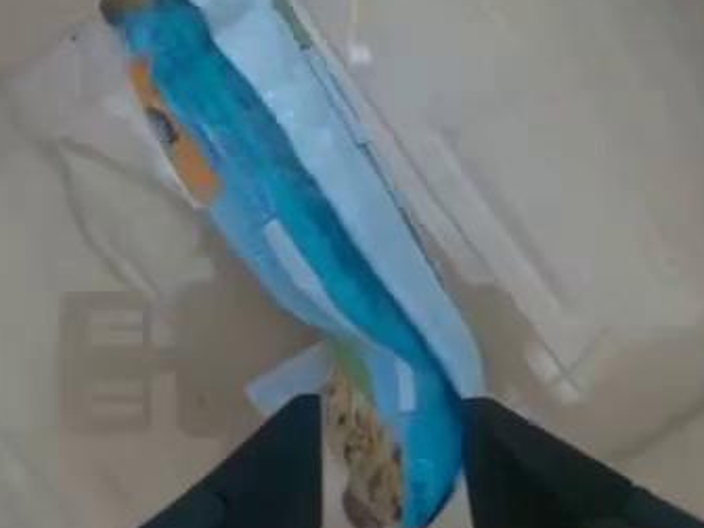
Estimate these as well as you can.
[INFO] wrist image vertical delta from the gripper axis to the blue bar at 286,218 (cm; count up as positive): 3.5
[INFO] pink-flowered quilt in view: false
